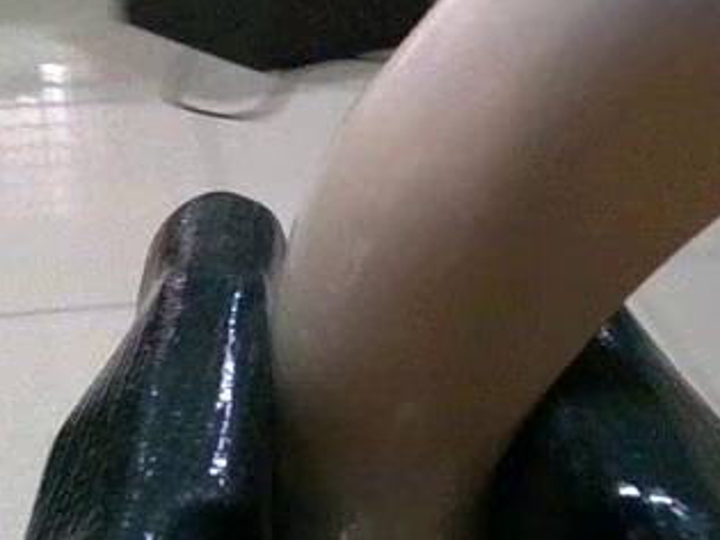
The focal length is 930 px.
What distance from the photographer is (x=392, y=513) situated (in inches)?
2.88

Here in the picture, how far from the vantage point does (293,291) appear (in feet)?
0.234

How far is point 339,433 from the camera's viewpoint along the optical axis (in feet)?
0.233

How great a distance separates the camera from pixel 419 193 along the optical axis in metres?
0.061

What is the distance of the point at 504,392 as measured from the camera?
0.216 ft

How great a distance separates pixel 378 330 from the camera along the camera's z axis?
6.4 cm

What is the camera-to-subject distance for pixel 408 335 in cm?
6.3

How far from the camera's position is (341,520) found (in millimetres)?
76

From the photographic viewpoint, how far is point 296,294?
0.233 ft
